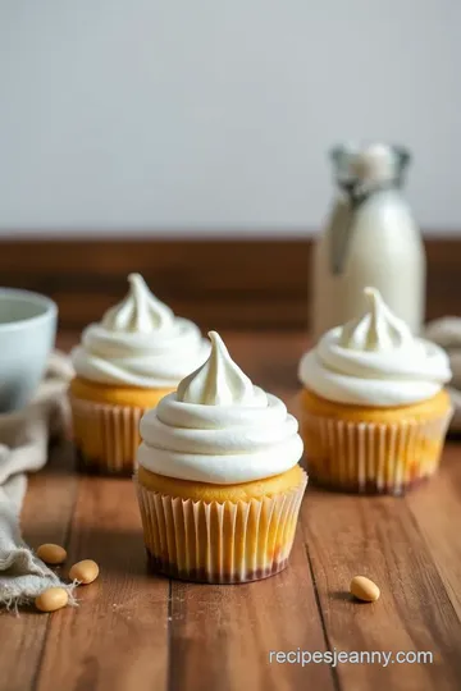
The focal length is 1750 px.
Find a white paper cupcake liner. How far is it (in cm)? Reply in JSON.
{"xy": [219, 535], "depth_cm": 67.9}
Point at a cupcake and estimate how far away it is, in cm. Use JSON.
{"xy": [219, 477], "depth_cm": 67.4}
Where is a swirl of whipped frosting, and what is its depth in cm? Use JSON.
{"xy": [219, 428], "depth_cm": 68.1}
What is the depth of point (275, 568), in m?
0.692
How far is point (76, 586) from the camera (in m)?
0.676
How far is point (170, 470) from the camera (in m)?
0.680
